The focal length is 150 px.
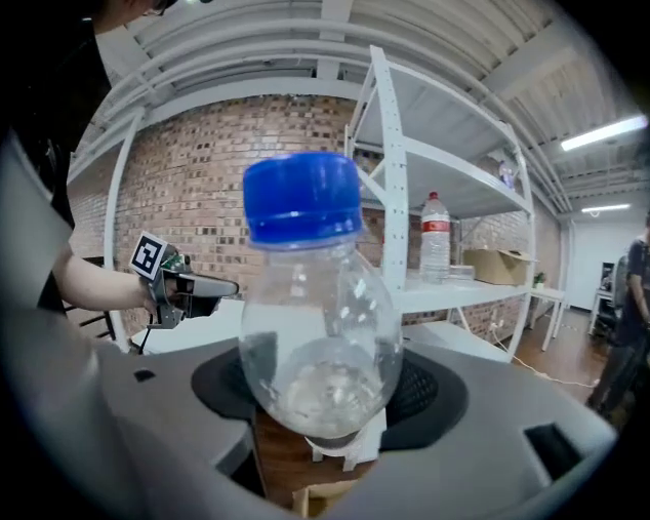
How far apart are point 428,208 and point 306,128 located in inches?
39.55

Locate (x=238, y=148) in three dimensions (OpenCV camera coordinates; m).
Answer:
(-0.623, -0.799, 0.874)

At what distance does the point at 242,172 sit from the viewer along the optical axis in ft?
2.93

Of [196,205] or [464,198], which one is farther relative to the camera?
[196,205]

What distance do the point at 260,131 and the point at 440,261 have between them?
133.5 centimetres

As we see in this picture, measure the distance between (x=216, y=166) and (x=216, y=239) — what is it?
536 millimetres

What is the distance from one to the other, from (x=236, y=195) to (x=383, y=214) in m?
1.00

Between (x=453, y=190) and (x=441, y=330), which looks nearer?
(x=453, y=190)

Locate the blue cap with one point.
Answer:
(303, 198)

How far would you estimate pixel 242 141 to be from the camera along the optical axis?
0.87 metres

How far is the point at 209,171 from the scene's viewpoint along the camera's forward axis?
871 millimetres

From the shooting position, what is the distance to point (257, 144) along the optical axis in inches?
34.81

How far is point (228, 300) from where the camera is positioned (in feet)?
3.24

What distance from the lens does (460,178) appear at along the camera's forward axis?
0.40 meters

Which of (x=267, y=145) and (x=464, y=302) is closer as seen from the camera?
(x=464, y=302)

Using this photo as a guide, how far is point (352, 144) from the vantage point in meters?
0.87

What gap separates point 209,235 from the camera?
0.91m

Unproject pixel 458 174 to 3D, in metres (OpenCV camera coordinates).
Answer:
(0.447, -0.282, 0.378)
